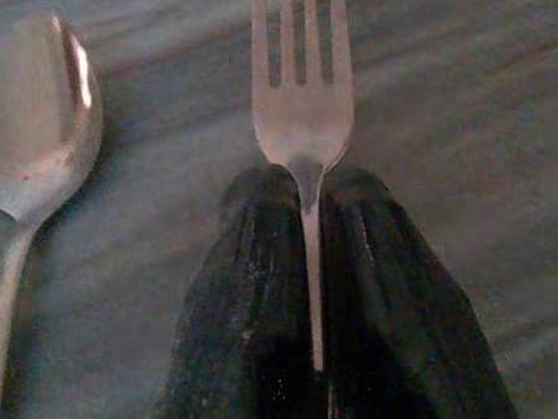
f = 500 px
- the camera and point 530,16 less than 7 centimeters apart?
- No.
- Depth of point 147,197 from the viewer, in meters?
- Point 147,197 sits about 0.123 meters away.
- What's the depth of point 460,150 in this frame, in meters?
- Roughly 0.121 meters from the viewpoint.
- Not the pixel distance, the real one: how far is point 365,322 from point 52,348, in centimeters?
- Best guess: 7.3 centimeters.
